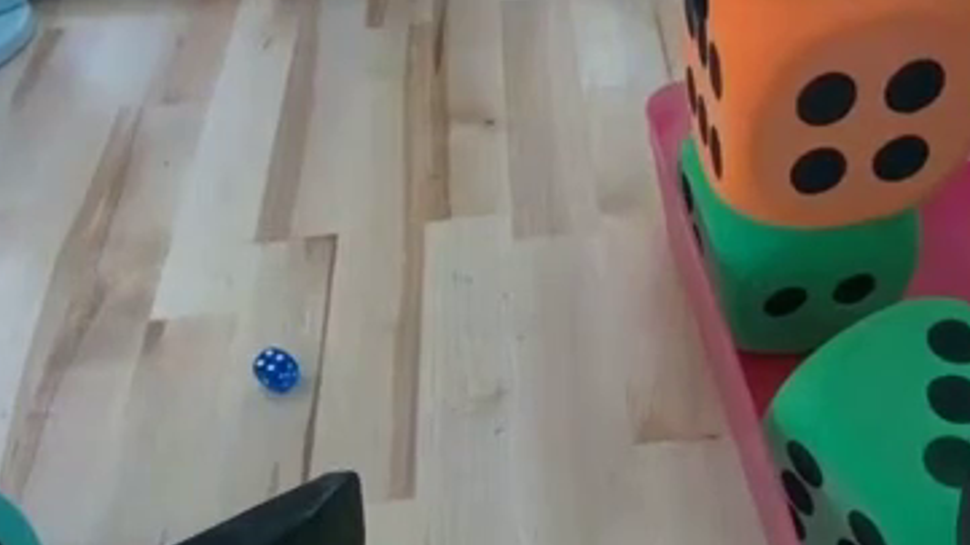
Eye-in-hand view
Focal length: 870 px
> To push the green die @ (x=931, y=398) off the nearer of the photo's left and right edges, which side of it do I poke, left or right?
Left
> If a curtain were drawn across the photo starting from the left edge, would the green die @ (x=931, y=398) be hidden before the centre is?
No
